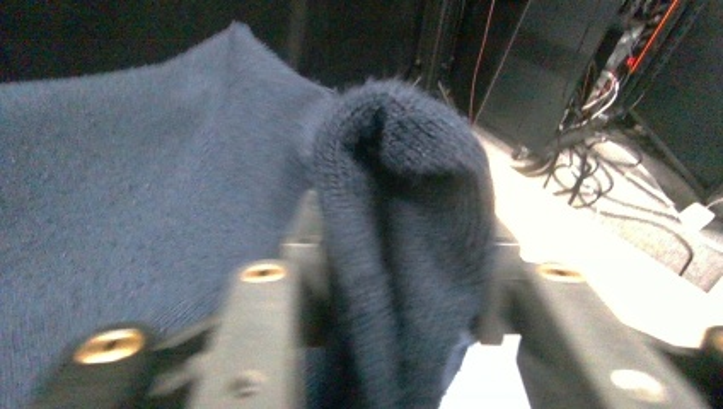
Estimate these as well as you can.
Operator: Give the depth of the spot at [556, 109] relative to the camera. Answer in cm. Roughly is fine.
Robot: 126 cm
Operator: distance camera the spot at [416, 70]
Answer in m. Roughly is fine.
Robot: 1.21 m
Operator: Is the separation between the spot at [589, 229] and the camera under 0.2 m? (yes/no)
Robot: no
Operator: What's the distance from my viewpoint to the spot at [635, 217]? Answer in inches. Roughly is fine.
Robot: 50 in
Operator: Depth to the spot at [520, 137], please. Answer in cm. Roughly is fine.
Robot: 139 cm
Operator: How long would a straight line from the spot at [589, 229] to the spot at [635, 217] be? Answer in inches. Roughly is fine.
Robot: 48 in
